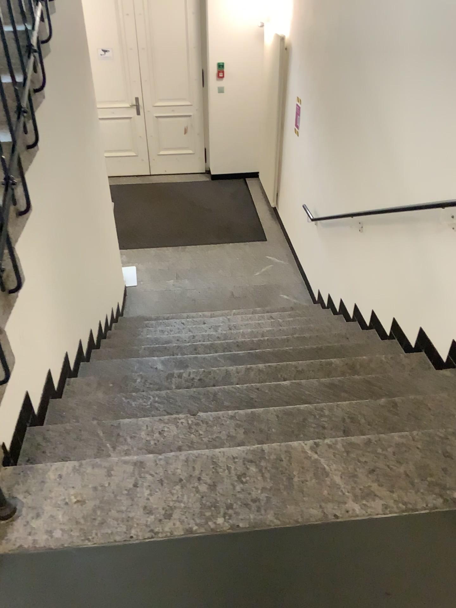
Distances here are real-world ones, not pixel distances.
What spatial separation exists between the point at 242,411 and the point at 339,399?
435 mm

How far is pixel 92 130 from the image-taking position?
370cm

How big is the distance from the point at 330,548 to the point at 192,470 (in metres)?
0.48

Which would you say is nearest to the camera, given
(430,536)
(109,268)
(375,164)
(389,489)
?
(430,536)

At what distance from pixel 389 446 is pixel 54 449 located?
120cm

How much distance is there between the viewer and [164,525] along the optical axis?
4.84ft

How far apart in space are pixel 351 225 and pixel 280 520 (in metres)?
2.72

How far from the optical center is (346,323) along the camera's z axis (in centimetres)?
401

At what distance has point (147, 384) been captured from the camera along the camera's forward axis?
8.38 feet

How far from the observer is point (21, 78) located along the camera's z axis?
1977mm

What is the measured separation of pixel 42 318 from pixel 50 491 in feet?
2.66

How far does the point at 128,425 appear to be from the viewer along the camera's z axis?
6.68 feet

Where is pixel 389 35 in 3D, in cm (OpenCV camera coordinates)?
(95, -152, 293)

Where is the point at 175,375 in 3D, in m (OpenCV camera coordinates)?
(-0.28, 0.42, 2.72)

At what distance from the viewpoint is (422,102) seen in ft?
8.59

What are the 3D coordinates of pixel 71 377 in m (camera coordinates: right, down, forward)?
(-0.82, 0.42, 2.65)

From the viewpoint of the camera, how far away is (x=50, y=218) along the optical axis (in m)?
2.36

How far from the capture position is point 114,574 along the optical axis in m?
1.35

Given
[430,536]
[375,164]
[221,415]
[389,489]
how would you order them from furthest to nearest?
[375,164]
[221,415]
[389,489]
[430,536]

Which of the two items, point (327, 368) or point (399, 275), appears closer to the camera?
point (327, 368)

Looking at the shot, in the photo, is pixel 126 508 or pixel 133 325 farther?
pixel 133 325

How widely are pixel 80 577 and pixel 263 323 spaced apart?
2.92 m

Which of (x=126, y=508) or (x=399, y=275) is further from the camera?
(x=399, y=275)
